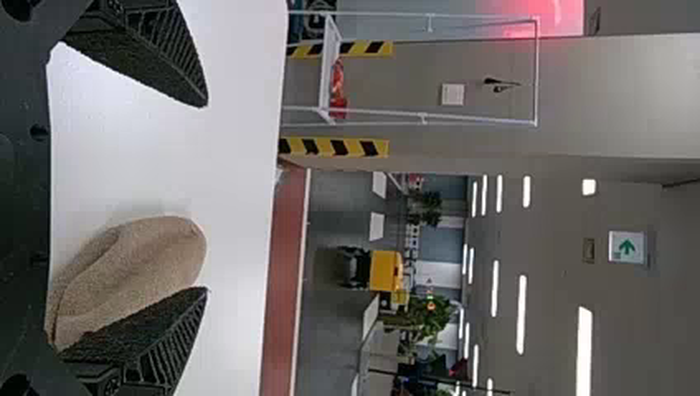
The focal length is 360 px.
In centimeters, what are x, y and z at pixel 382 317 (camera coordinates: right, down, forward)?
(75.9, 287.2, 845.8)

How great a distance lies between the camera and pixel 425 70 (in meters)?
2.158

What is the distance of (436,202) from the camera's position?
14263 millimetres

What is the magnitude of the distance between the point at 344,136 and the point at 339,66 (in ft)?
1.350

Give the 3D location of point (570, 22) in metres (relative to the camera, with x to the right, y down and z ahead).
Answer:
(1.248, -0.989, 2.005)

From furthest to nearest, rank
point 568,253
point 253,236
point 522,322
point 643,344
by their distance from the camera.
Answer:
point 522,322 → point 568,253 → point 643,344 → point 253,236

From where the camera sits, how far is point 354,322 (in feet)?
18.552

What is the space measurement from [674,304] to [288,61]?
300.2 centimetres

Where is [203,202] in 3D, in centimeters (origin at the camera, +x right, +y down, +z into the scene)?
(-17.6, 0.7, 42.9)

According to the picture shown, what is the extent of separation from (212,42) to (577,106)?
2.092m

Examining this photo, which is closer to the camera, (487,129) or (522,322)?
(487,129)

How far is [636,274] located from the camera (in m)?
2.790

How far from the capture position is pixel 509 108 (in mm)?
2019

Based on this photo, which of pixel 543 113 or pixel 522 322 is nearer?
pixel 543 113

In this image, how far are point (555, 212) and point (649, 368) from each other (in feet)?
8.034

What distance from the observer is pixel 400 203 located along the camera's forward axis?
37.507 ft

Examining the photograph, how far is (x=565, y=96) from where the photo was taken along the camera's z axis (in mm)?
1962

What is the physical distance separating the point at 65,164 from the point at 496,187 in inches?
369.02

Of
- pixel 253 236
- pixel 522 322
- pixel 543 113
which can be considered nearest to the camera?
pixel 253 236

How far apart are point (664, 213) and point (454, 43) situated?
1.933 metres

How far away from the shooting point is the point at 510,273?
6.921 meters

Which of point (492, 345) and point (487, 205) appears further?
point (487, 205)

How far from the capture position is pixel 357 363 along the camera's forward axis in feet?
19.727
